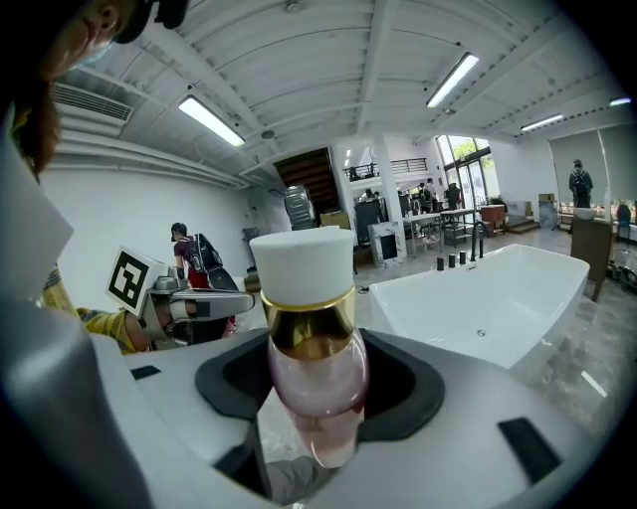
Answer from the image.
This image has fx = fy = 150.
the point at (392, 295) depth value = 2.7 ft
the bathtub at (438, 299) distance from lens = 2.6 ft
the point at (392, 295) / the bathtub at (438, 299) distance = 1.1 ft
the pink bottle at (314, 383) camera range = 0.2 ft
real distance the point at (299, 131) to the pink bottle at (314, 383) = 11.1 ft
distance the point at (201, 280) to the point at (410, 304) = 5.8 ft
